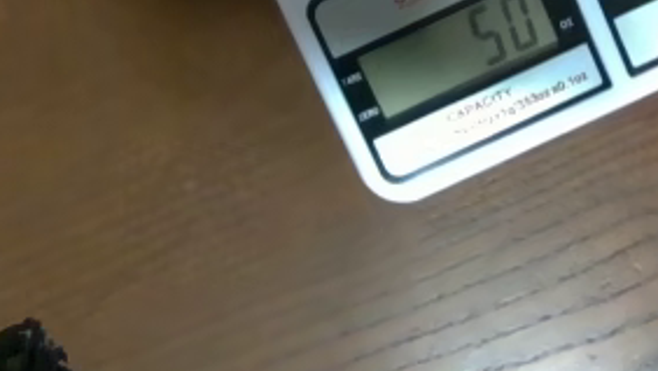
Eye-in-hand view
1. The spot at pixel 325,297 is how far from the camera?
22.9 centimeters
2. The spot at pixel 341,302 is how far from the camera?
22.9 centimeters
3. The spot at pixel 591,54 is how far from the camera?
19.7 centimeters
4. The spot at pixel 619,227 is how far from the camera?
21.7 centimeters
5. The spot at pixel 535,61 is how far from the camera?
19.9 centimeters
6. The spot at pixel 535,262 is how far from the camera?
22.1 centimeters
